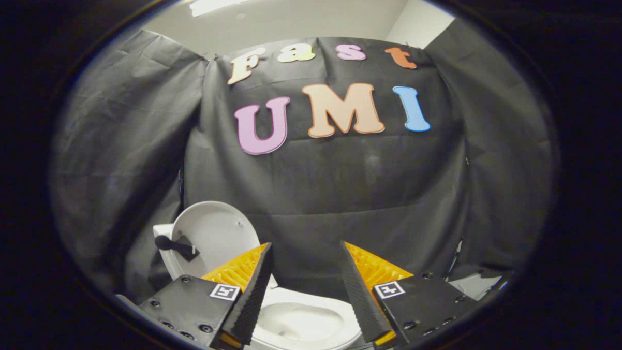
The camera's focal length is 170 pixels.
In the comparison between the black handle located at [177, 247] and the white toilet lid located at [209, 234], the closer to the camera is the black handle.
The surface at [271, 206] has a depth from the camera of 0.74 m.
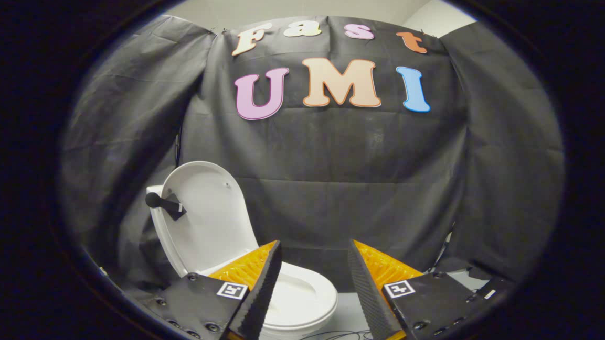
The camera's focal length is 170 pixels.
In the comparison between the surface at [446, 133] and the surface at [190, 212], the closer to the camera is the surface at [190, 212].
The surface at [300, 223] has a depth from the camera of 0.77 m.
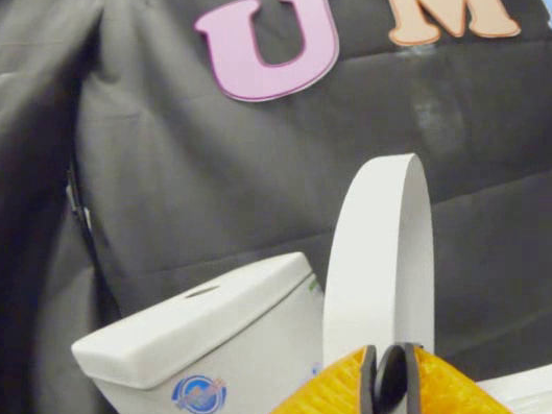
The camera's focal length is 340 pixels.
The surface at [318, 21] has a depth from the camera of 0.61 m.
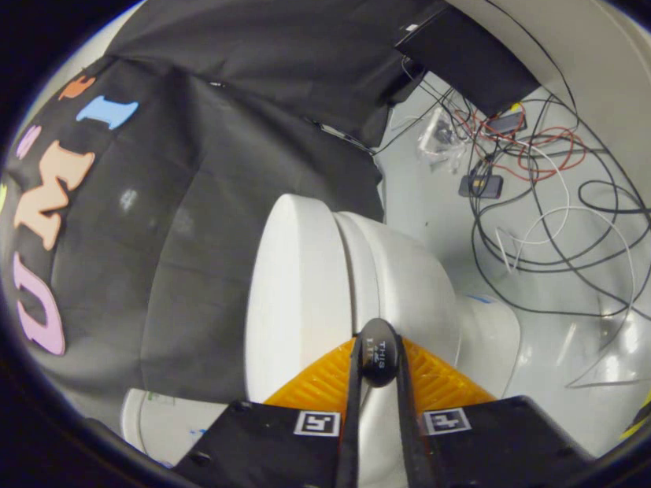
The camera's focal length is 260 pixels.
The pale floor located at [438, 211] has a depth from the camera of 0.57 m.
